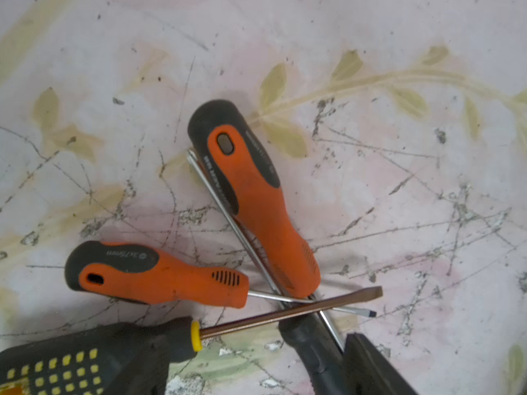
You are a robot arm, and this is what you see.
**Question:** If the wrist camera were aimed at the dotted black-and-yellow screwdriver at (48, 376), which way should it pan to aim at the large orange-handled screwdriver at (259, 195), right or left?
**Answer:** right

**Question:** Starting at the small orange-handled screwdriver at (158, 275) in the picture, which horizontal direction leads toward the dotted black-and-yellow screwdriver at (48, 376), left or right?
**Answer:** left

**Question:** If a horizontal line sweeps down the photo from its top edge, which would it touch first, the small orange-handled screwdriver at (158, 275) or the large orange-handled screwdriver at (259, 195)?
**Answer:** the large orange-handled screwdriver

**Question:** If the black Deli screwdriver at (314, 360) tows the small orange-handled screwdriver at (158, 275) behind it, which way is the pair heading in the image, left or right?
**Answer:** right

**Question:** With scissors working down from the picture's top, which of the large orange-handled screwdriver at (259, 195) or the black Deli screwdriver at (314, 360) do they reach first?
**Answer:** the large orange-handled screwdriver

